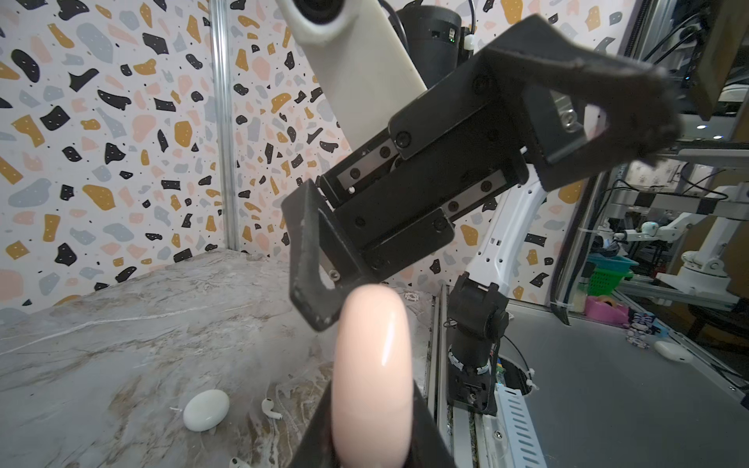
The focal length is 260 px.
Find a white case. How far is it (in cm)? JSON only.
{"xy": [205, 410], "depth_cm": 32.2}
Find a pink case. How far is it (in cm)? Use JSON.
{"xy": [373, 376], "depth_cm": 6.1}
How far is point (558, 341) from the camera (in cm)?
57.7
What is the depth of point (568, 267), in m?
0.664
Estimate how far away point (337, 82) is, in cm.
13.0
